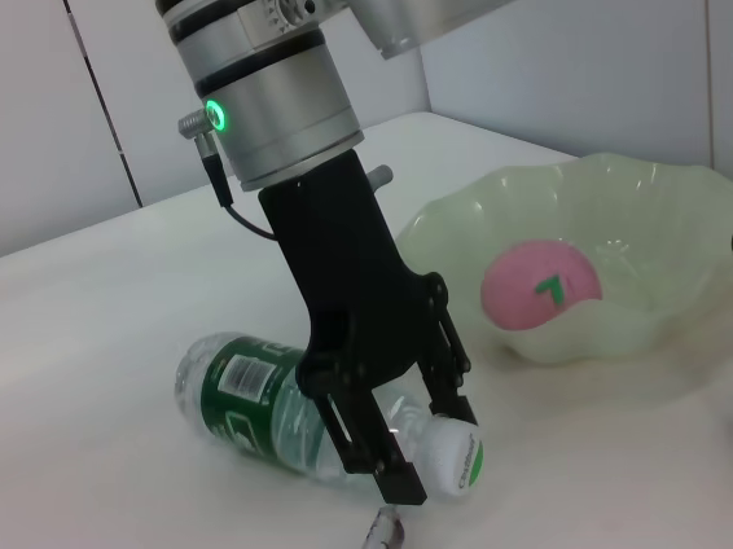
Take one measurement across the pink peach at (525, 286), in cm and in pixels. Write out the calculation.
True size ≈ 6.5 cm
Endpoints: (482, 306), (587, 259)
Size in pixels = √((587 − 482)² + (306 − 259)²) = 115 px
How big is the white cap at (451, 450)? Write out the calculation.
True size ≈ 3.6 cm
Endpoints: (441, 497), (459, 420)
Size in pixels = √((459 − 441)² + (497 − 420)²) = 79 px
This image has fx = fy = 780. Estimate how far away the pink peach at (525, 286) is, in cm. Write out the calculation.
Distance = focal length × true size / size in pixels = 780 × 6.5 / 115 = 44.1 cm
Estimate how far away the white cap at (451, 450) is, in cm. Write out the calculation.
Distance = focal length × true size / size in pixels = 780 × 3.6 / 79 = 35.5 cm
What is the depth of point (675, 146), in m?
0.63
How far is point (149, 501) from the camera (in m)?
0.43
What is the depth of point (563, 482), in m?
0.37
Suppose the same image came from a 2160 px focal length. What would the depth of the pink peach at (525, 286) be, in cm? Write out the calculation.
Distance = focal length × true size / size in pixels = 2160 × 6.5 / 115 = 122.1 cm
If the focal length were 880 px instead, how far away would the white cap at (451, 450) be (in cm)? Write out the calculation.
Distance = focal length × true size / size in pixels = 880 × 3.6 / 79 = 40.1 cm
